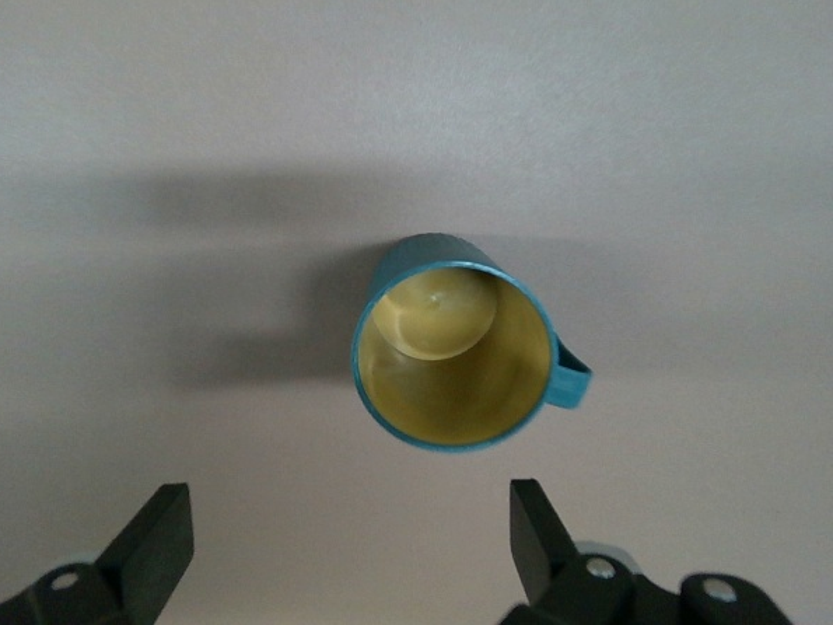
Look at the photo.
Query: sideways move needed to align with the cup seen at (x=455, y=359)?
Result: Roughly 51 mm to the right for the cup seen at (x=455, y=359).
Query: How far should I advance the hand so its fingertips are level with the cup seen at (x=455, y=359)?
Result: Approximately 149 mm.
